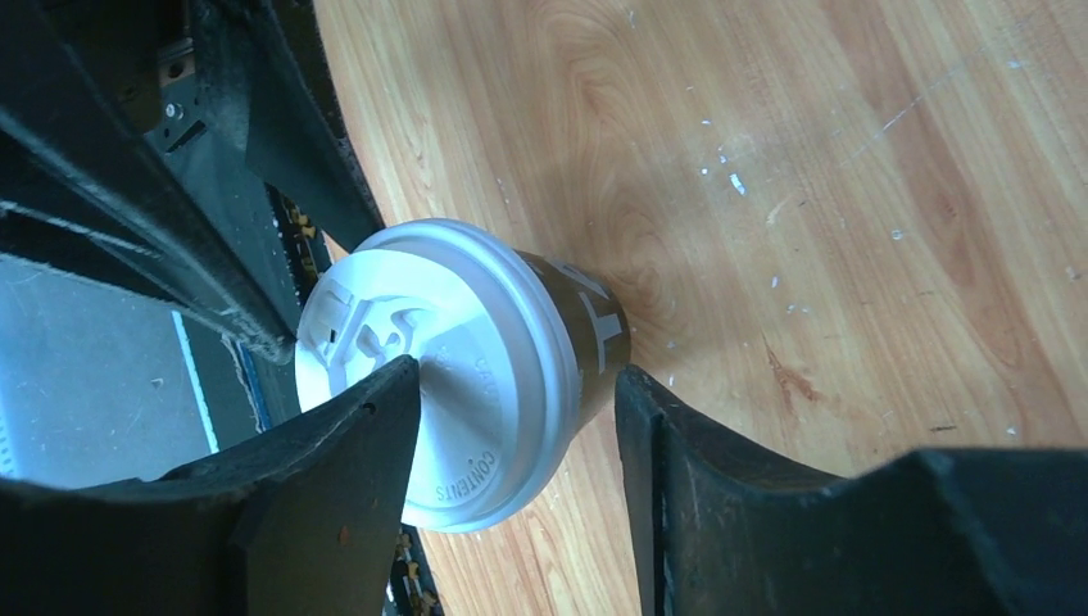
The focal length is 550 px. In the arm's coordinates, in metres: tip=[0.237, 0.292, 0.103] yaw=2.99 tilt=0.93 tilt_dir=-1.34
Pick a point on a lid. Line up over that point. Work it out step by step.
Lid: at (433, 298)
Where the gripper would land: (516, 371)
Gap right in the image ≈ -0.013 m
Gap up in the image ≈ 0.020 m
Image right, in the arm's axes = (cos(yaw), sin(yaw)) = (cos(2.99), sin(2.99)) = (-0.989, 0.151)
Image up, in the arm's axes = (-sin(yaw), cos(yaw)) = (-0.151, -0.989)
Move = gap right × image right + gap up × image up = -0.013 × (-0.989, 0.151) + 0.020 × (-0.151, -0.989) = (0.010, -0.022) m
Goal = tip + move = (0.237, 0.292) + (0.010, -0.022) = (0.247, 0.270) m
Length of the move = √(0.010² + (-0.022)²) = 0.024 m
Lined up before the move (within 0.02 m)? 0.024 ≥ 0.02, so no
